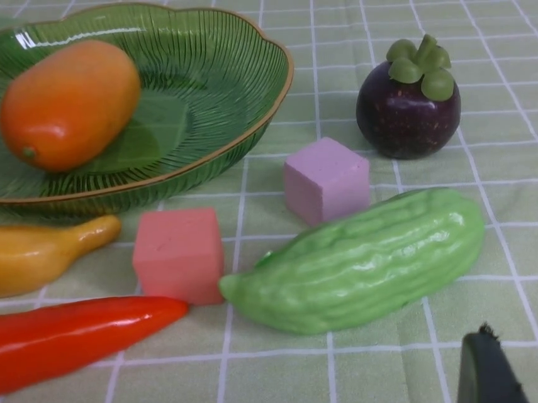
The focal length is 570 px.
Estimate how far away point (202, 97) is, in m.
0.439
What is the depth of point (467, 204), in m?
0.275
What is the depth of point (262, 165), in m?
0.375
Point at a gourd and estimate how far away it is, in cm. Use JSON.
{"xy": [358, 258], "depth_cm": 24.6}
